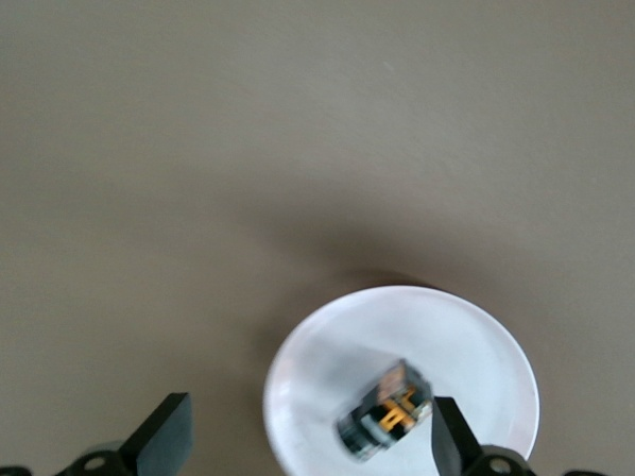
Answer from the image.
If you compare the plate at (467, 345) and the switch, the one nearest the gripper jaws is the switch.
